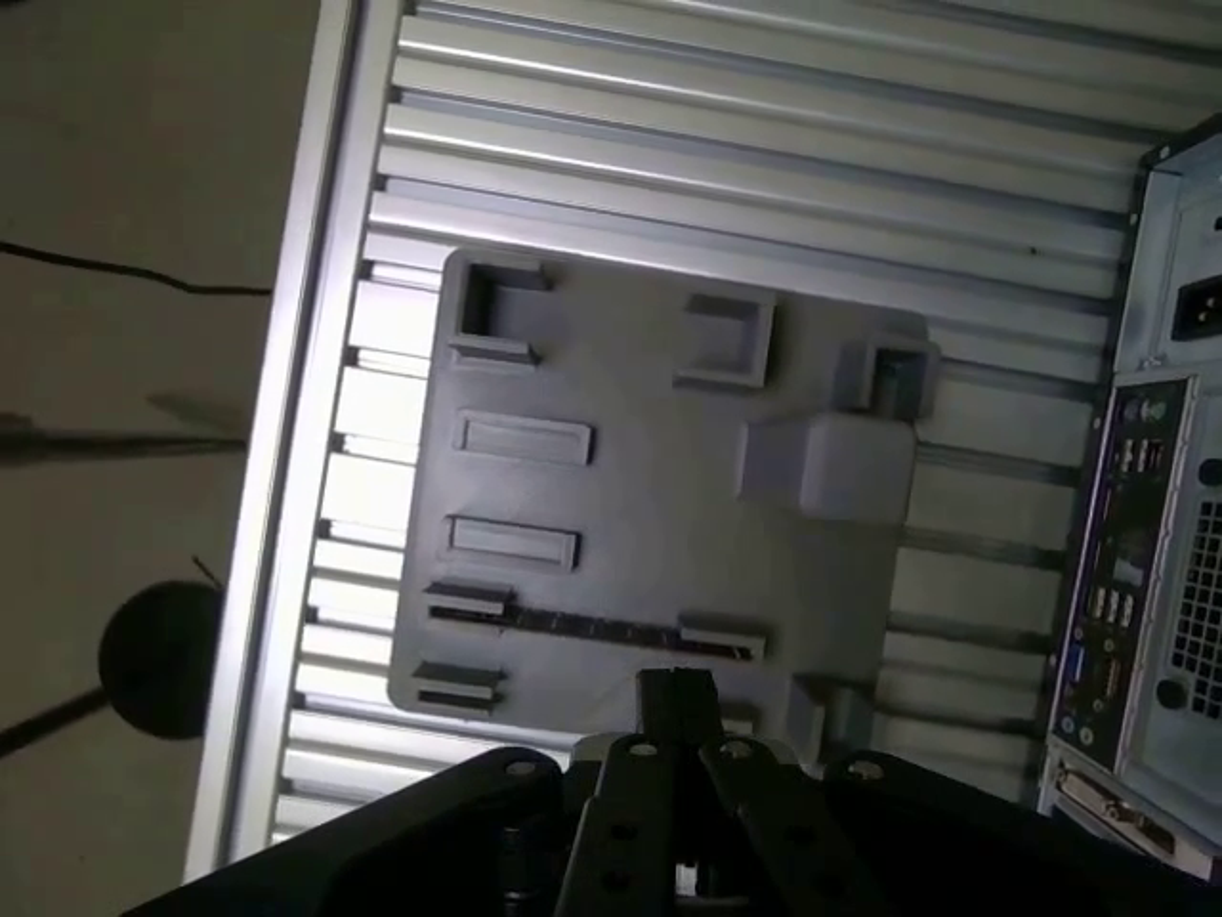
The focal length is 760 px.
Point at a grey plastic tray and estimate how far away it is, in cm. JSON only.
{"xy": [652, 491], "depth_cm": 33.4}
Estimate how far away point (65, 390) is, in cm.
114.9
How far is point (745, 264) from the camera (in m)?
0.34
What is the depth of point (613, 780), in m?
0.10
